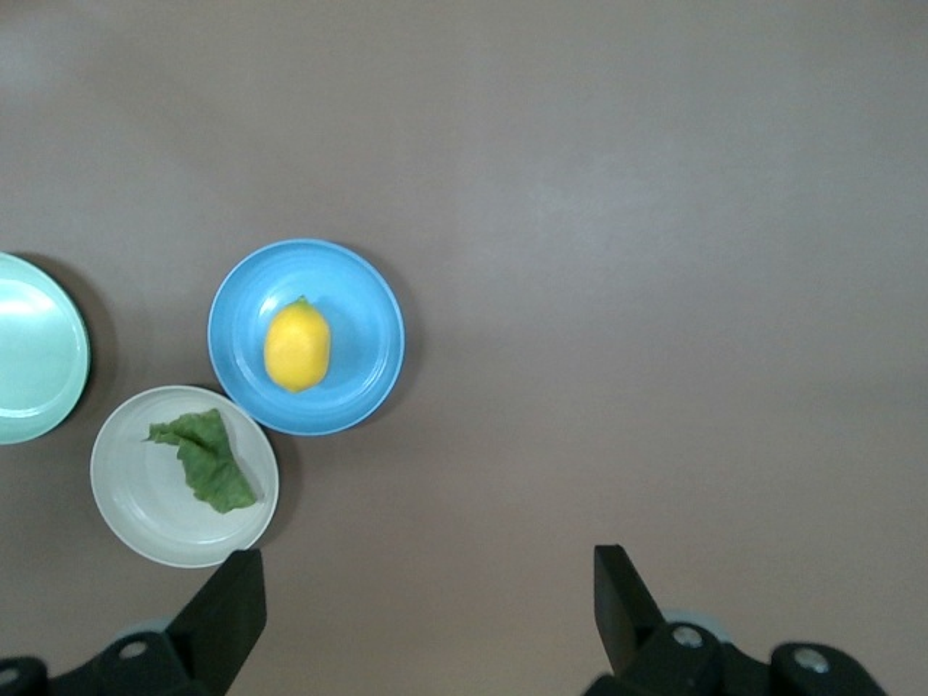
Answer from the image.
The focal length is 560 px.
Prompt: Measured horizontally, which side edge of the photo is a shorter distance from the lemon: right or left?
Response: left

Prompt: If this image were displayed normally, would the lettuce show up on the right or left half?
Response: left

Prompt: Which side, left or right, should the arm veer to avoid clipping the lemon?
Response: right

